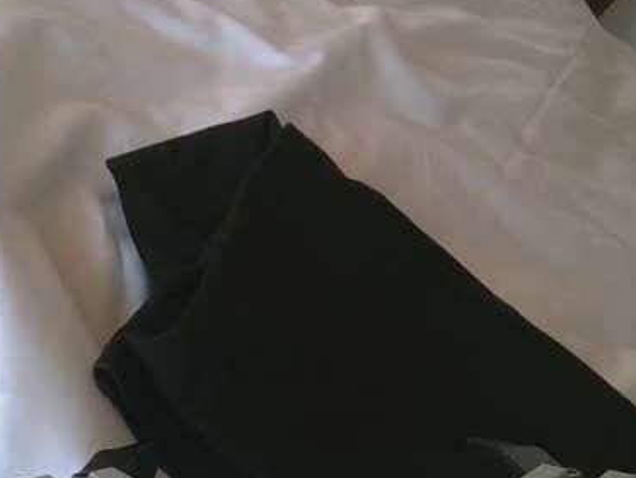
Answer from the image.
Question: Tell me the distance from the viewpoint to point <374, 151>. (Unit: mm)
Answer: 412 millimeters

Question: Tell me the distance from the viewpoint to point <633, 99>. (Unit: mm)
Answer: 1069 millimeters

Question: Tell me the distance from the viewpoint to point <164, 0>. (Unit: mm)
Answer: 389 millimeters

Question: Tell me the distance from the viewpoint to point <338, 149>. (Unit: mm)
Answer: 390 millimeters

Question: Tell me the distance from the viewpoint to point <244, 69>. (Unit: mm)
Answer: 380 millimeters

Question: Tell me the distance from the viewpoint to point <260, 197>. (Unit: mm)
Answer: 293 millimeters

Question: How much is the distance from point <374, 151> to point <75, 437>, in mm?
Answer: 270 millimeters

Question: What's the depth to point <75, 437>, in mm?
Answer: 189 millimeters

